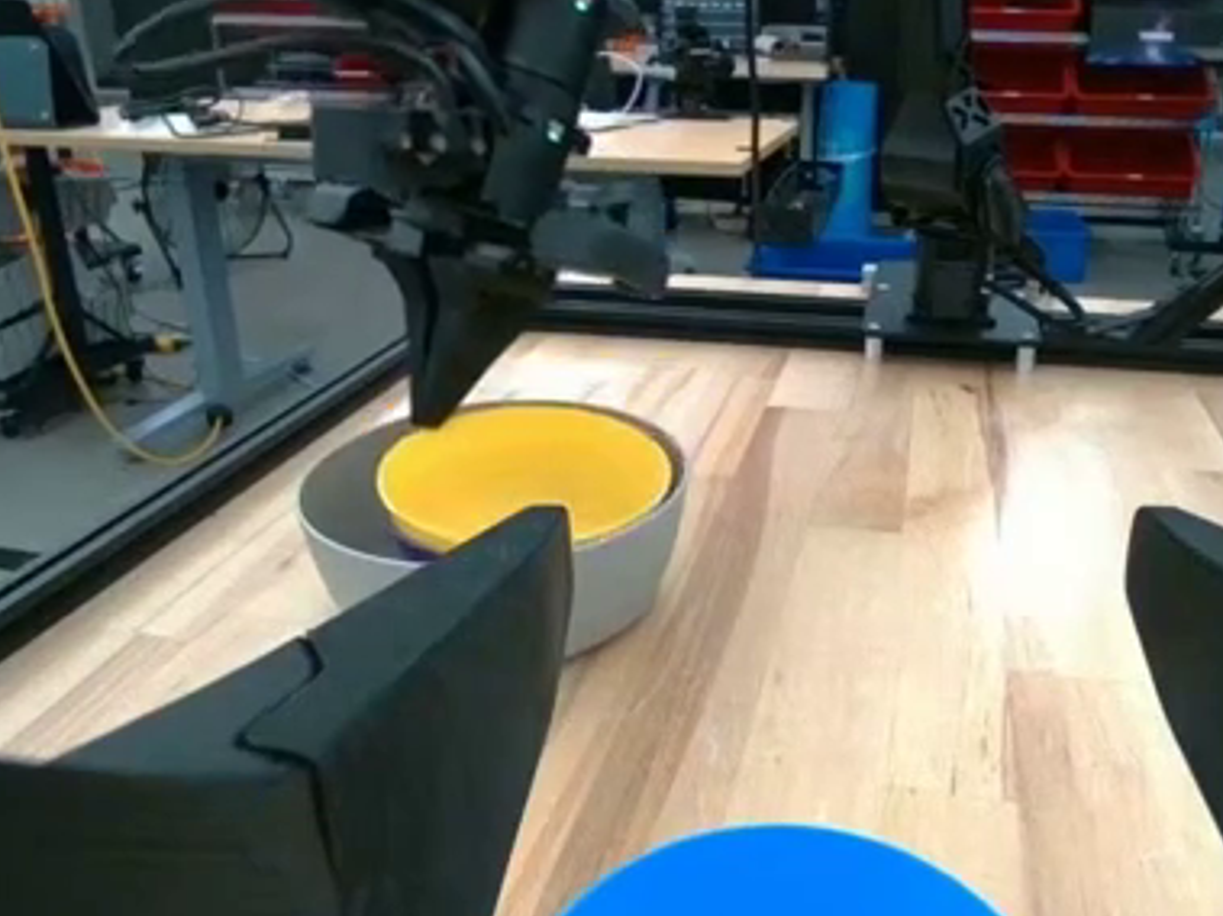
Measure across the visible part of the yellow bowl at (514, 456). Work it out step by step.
True size: about 12.3 cm
Edge pixels: (375, 481), (672, 468)
Apparent size = sqrt((672 - 375)^2 + (481 - 468)^2) = 297 px
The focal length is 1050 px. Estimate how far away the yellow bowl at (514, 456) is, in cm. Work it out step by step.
Depth = focal length * true size / apparent size = 1050 * 12.3 / 297 = 43.5 cm
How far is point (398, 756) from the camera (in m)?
0.068
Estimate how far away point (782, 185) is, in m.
2.397
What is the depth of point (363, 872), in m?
0.064
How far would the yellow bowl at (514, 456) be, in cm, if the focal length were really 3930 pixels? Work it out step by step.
Depth = focal length * true size / apparent size = 3930 * 12.3 / 297 = 162.8 cm
